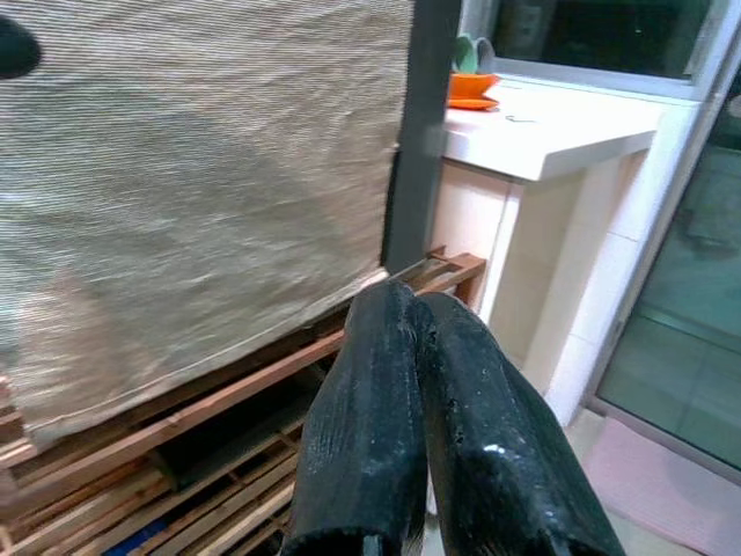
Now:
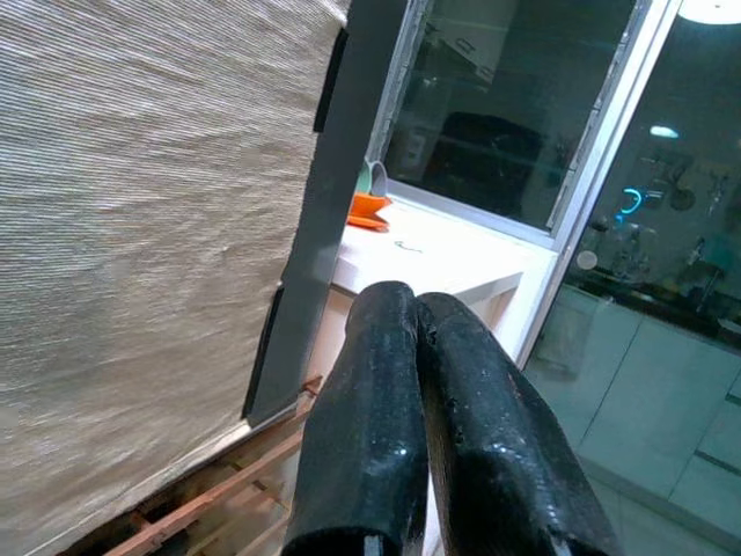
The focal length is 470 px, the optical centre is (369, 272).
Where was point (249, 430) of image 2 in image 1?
[386, 276]
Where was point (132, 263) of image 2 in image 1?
[286, 125]
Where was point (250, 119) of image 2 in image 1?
out of view
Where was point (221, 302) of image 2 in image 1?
[352, 160]
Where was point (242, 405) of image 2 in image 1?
[379, 254]
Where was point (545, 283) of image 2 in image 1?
[684, 140]
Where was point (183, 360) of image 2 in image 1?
[330, 208]
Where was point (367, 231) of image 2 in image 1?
[476, 112]
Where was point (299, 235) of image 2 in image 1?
[408, 100]
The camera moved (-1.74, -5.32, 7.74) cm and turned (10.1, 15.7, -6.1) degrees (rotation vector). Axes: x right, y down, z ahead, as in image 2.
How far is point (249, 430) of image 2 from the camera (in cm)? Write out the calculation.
Same point in image 1: (386, 276)
Lens distortion: small
Without the rotation = (386, 276) rotated by (-10.1, -15.7, 6.1) degrees = (249, 356)
Parallax in y = 356 - 430 = -74 px
Pixels from centre = 356 - 272 = 84 px
Depth = (focal length * move down - pixels from centre * move ahead) / parallax = (470 * (-5.32) - 84 * 7.74) / (-74) = (-2500.4 - 650.16) / (-74) = -3150.56 / (-74) = 42.6 cm
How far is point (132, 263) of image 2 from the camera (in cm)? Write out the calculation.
Same point in image 1: (286, 125)
Lens distortion: small
Without the rotation = (286, 125) rotated by (-10.1, -15.7, 6.1) degrees = (163, 189)
Parallax in y = 189 - 263 = -74 px
Pixels from centre = 189 - 272 = -83 px
Depth = (focal length * move down - pixels from centre * move ahead) / parallax = (470 * (-5.32) - (-83) * 7.74) / (-74) = (-2500.4 - (-642.42)) / (-74) = -1857.98 / (-74) = 25.1 cm
